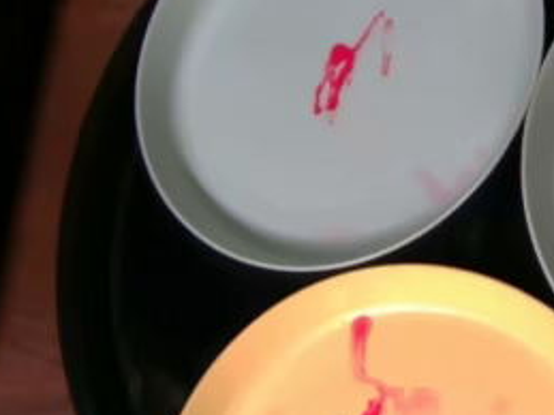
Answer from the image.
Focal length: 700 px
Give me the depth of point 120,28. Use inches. 15.2 inches
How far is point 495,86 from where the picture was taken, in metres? 0.269 metres
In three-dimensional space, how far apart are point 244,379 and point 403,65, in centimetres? 14.5 centimetres
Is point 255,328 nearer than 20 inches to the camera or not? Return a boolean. true
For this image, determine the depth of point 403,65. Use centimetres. 29.3 centimetres
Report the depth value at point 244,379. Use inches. 10.9 inches
